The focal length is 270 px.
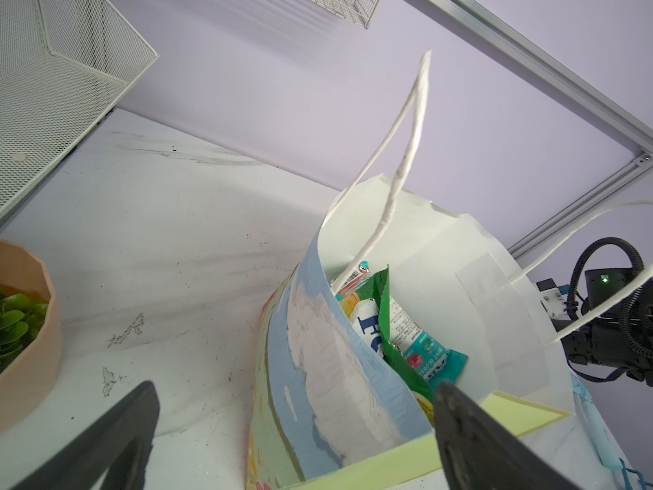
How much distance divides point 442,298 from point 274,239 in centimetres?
30.0

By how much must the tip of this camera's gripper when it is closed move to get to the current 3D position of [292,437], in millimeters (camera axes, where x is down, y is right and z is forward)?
(71, -14, 89)

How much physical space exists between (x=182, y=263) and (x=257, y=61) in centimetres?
38.4

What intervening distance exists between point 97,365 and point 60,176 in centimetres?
28.5

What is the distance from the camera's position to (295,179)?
64.5 cm

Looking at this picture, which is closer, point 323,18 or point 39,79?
point 39,79

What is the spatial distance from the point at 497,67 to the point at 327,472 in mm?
684

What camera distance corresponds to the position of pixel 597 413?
638mm

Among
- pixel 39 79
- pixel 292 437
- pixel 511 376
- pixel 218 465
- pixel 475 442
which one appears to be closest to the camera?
pixel 475 442

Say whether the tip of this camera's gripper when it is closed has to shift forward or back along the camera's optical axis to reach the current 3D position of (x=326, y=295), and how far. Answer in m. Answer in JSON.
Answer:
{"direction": "forward", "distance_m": 0.041}

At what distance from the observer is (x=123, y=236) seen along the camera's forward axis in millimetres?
371

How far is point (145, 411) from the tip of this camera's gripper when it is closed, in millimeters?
50

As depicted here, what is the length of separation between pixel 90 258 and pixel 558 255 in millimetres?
1117

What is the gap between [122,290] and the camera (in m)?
0.330

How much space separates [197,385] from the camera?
1.026ft

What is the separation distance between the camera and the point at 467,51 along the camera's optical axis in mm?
537

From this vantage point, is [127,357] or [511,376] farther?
[127,357]

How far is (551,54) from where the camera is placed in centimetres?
55.1

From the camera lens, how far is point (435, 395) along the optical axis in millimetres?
101

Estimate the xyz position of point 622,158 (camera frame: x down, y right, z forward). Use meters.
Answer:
(-0.199, 0.721, 0.747)

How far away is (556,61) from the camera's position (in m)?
0.547

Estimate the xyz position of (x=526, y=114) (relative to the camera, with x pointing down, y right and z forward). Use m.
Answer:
(-0.266, 0.431, 0.639)

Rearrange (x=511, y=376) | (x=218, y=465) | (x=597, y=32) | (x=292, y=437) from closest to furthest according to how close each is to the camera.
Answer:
1. (x=292, y=437)
2. (x=511, y=376)
3. (x=218, y=465)
4. (x=597, y=32)

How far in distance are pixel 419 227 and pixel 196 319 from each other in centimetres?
29.8

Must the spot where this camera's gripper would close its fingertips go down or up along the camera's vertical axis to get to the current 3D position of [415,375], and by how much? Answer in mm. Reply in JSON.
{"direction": "down", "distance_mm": 44}

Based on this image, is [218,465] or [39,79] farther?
[39,79]

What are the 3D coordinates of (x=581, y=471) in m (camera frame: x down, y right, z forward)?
(0.368, 0.440, 0.528)
